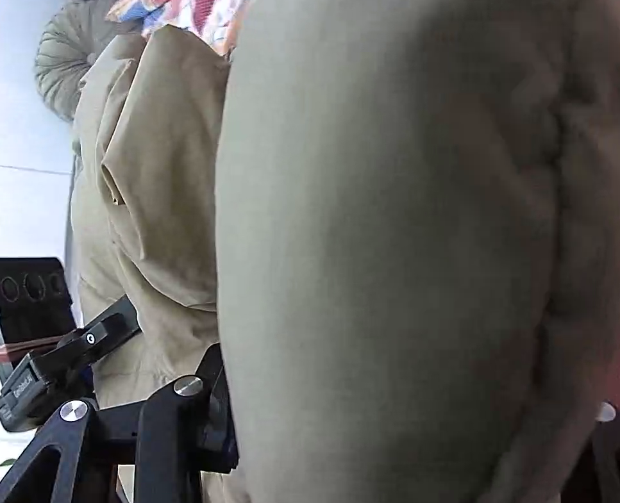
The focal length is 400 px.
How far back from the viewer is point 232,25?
1.320 feet

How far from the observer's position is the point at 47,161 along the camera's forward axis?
888 millimetres

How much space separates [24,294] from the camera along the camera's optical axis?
0.209 meters

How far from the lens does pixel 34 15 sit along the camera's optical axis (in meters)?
0.757

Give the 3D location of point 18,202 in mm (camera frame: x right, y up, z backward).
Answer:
(-793, 109, -855)

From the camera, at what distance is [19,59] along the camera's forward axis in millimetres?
771

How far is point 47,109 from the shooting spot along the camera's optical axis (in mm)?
856

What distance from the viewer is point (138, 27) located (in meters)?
0.807

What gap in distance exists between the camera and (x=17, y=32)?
2.446 feet

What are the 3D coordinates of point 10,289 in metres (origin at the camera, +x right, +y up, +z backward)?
(-0.193, -0.029, -0.201)

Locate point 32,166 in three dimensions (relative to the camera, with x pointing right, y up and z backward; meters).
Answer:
(-0.760, 0.207, -0.863)

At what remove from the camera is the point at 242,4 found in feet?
1.228
